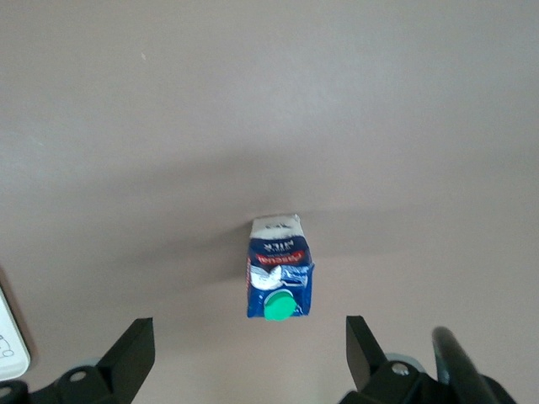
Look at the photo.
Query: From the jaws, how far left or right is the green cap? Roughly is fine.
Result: 2 cm to the right.
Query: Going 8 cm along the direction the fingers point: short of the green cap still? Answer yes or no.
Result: Yes.
